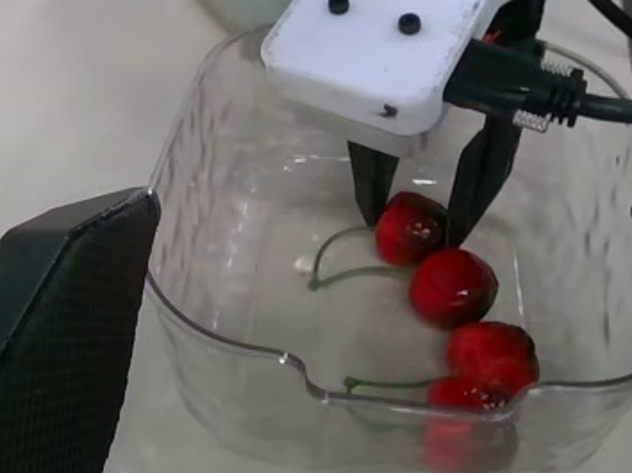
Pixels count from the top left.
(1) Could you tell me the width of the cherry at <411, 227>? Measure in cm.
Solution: 2.6 cm.
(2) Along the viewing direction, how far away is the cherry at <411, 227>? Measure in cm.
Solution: 27.1 cm.
